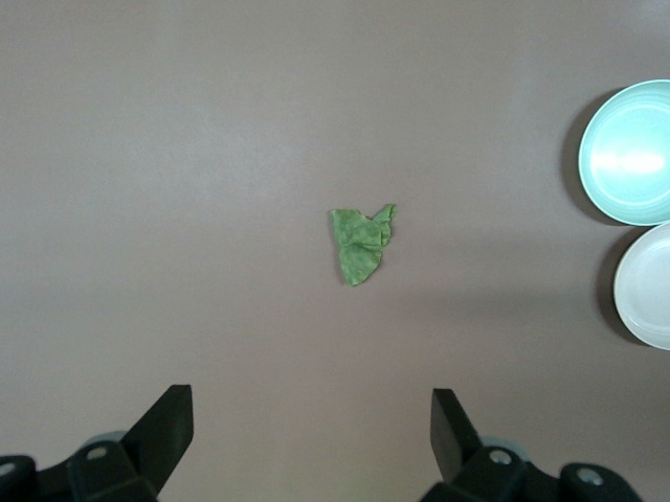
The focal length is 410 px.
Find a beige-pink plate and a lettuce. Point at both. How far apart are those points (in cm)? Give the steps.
Beige-pink plate: pixel (649, 288), depth: about 60.2 cm
Lettuce: pixel (363, 244), depth: about 61.0 cm
Offset across the image: about 43.3 cm
Depth offset = 61.0 - 60.2 = 0.8 cm
Distance = sqrt(offset across the image^2 + depth offset^2) = sqrt(43.3^2 + 0.8^2) = 43.3 cm
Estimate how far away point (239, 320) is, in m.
0.65
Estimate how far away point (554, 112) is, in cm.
58.1
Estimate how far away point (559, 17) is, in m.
0.56
